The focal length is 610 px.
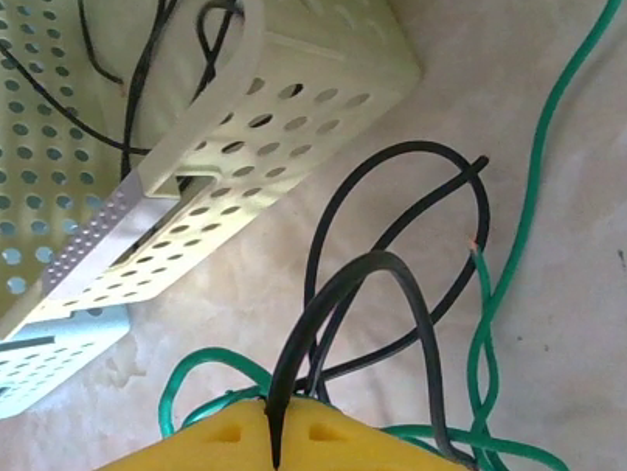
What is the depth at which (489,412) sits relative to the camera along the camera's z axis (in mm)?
189

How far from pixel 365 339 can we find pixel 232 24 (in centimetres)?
15.0

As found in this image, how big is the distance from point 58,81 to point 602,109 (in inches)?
11.59

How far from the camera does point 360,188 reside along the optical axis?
0.739 ft

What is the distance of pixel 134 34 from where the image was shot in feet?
1.080

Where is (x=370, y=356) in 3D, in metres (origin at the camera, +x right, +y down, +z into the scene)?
(0.019, 0.041, 0.215)

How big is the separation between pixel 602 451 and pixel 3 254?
25.5 cm

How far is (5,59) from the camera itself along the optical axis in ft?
1.083

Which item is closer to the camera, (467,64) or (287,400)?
(287,400)

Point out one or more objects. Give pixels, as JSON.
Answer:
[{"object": "black cable", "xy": [353, 275]}]

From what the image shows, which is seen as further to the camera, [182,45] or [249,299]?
[182,45]

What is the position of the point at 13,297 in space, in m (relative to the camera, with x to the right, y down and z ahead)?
(-0.139, 0.029, 0.273)

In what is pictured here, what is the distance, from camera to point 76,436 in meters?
0.392

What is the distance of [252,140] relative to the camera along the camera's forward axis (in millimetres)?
179

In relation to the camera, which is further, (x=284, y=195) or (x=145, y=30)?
(x=145, y=30)

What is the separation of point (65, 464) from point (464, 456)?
316mm

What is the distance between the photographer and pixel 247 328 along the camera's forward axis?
0.891ft

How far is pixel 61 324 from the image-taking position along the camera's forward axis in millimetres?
303
